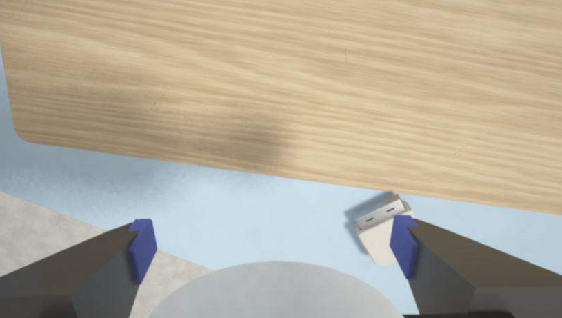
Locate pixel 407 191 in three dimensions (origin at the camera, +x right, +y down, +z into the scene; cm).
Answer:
(7.9, 2.0, 21.3)

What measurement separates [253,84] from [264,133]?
29 millimetres

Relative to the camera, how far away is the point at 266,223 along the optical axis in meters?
0.221

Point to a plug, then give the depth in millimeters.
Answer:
(380,227), 210 millimeters

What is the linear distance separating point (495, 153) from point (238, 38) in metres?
0.164

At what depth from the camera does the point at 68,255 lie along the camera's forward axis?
0.339ft

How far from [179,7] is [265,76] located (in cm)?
5.4

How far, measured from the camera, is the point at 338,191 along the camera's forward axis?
21.3cm

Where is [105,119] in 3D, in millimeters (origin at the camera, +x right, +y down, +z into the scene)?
(-99, -22, 190)

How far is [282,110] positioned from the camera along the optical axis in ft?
0.624

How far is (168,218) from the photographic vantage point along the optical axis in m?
0.218

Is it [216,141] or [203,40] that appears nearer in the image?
[203,40]

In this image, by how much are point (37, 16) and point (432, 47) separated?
201 millimetres

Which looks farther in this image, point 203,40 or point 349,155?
point 349,155

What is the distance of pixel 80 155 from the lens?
199 mm

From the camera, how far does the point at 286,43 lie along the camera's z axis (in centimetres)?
17.5

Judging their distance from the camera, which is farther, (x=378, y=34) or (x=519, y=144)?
(x=519, y=144)

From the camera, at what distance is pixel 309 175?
0.207 m
